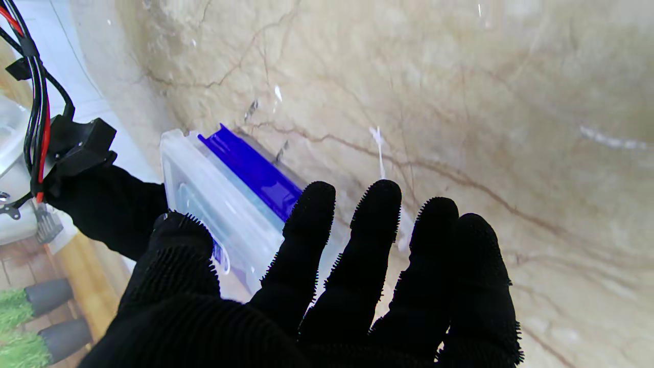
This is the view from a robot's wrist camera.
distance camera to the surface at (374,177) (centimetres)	19
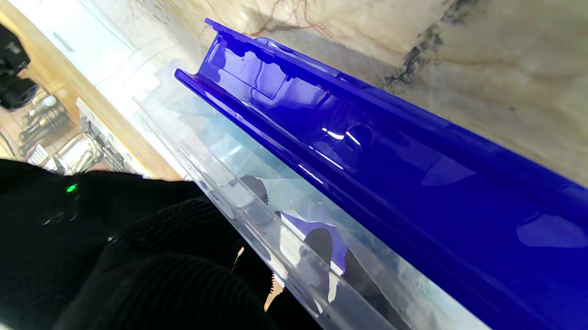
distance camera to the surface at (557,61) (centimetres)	5
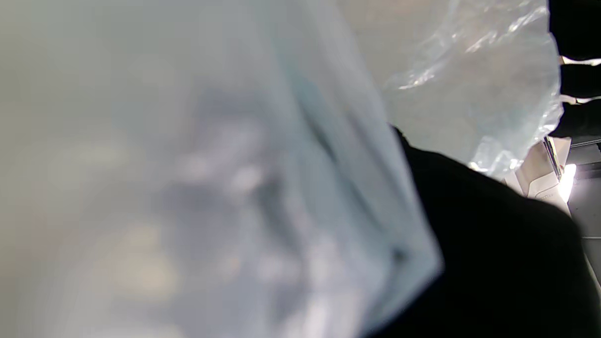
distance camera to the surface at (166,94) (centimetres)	9
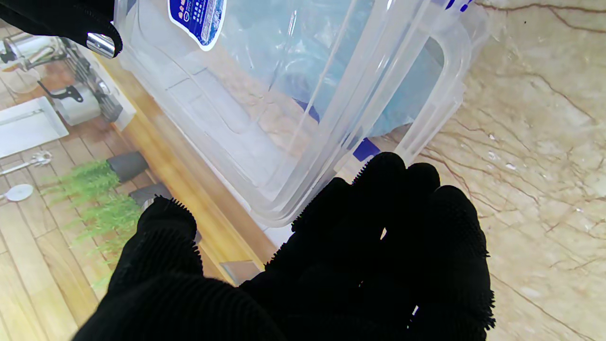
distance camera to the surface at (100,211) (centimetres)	39
